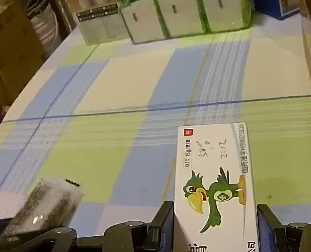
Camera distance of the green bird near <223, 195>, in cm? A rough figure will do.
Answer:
14 cm.
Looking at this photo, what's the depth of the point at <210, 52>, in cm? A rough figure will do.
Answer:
Around 57 cm.
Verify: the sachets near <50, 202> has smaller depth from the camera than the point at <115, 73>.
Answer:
Yes.
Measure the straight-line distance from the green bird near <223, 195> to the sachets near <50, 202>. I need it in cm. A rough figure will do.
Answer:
Looks like 13 cm.
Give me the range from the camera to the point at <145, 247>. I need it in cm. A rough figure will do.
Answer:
I'd estimate 10 cm.
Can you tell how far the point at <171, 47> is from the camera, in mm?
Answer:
Approximately 632 mm.
